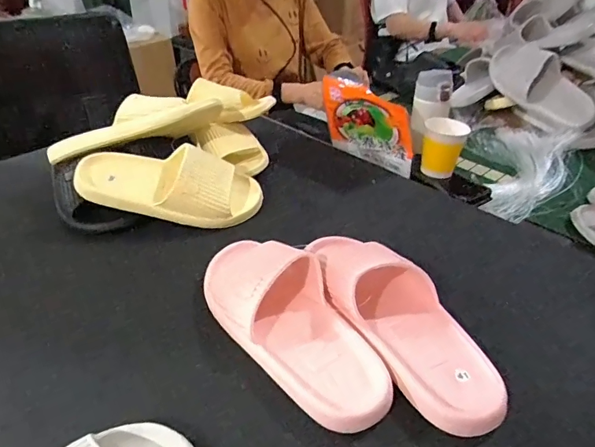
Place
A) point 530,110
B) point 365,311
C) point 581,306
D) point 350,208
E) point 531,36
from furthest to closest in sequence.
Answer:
point 531,36 > point 530,110 > point 350,208 > point 581,306 > point 365,311

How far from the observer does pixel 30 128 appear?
1.167 metres

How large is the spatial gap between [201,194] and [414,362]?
0.340 metres

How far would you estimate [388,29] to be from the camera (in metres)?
2.060

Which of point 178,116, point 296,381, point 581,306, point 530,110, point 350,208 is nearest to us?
point 296,381

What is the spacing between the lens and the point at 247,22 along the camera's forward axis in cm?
125.9

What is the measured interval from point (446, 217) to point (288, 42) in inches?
31.52

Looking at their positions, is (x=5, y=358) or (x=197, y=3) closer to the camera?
(x=5, y=358)

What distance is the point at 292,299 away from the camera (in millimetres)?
474

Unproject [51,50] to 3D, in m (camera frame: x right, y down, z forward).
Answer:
(-0.632, -0.444, 1.124)

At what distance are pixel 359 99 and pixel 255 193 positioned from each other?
0.240 metres

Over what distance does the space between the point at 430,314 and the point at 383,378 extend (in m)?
0.100

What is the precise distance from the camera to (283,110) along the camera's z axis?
3.691ft

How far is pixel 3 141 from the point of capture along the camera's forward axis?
45.40 inches

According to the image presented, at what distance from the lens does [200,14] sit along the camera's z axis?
118.3 cm

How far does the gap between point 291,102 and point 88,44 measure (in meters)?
0.555

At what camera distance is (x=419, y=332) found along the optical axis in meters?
0.437

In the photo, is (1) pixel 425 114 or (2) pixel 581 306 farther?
(1) pixel 425 114

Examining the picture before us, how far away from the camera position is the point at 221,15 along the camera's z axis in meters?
1.195

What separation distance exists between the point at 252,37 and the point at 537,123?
813mm

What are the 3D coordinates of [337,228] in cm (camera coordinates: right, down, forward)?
(6.8, 0.8, 74.3)

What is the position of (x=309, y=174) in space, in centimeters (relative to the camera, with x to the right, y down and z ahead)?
(2.0, -8.3, 74.0)
